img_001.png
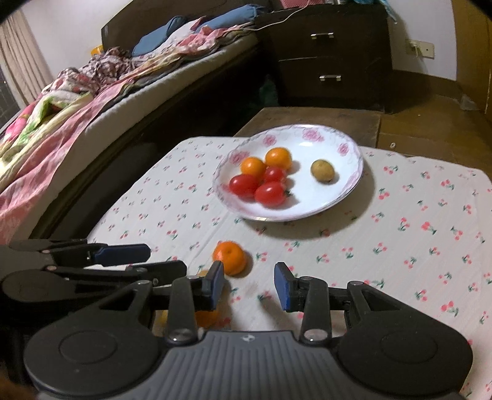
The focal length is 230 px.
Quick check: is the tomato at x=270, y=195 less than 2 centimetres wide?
No
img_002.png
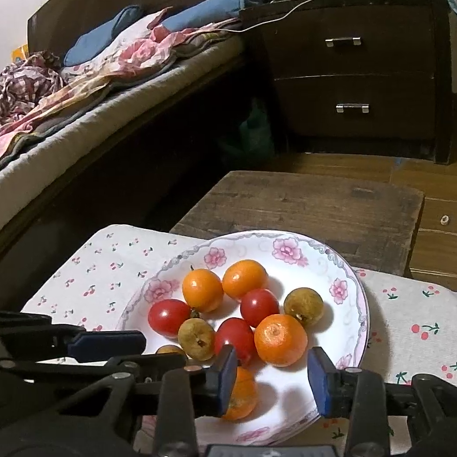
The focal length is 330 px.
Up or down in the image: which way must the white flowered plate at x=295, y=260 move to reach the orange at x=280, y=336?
Down
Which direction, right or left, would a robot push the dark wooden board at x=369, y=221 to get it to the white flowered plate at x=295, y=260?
Left
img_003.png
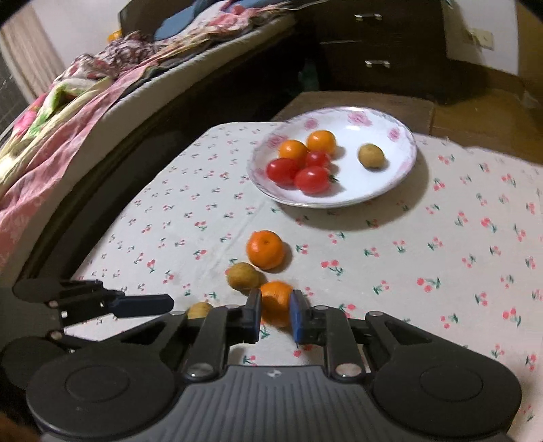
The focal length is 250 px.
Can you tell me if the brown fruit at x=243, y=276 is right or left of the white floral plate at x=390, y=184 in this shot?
Left
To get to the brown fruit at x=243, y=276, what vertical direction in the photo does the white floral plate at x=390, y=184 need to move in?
Down
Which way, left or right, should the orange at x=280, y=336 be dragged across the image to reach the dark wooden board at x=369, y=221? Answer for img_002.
Right
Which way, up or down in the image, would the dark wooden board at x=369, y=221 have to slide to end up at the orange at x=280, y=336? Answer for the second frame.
Down
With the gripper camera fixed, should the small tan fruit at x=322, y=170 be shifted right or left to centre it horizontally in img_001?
Left
